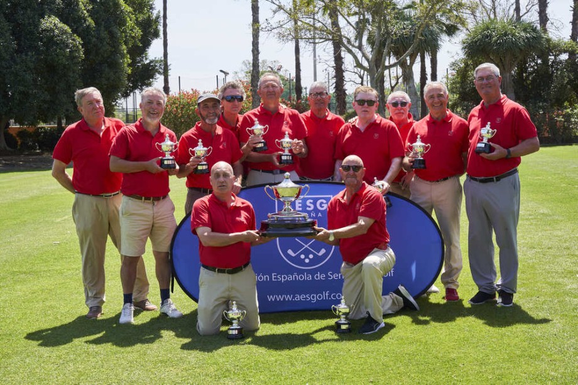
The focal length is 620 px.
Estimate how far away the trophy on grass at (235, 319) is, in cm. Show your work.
Opposite edges: (234, 301), (230, 339)
True size ≈ 34.0 cm
Size in the image = √((234 − 230)² + (339 − 301)²) = 38 px
Depth = focal length × true size / size in the image = 620 × 34.0 / 38 = 554.7 cm
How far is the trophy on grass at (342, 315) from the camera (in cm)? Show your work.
Opposite edges: (342, 296), (348, 332)
True size ≈ 33.3 cm
Size in the image = √((348 − 342)² + (332 − 296)²) = 36 px
Depth = focal length × true size / size in the image = 620 × 33.3 / 36 = 573.5 cm
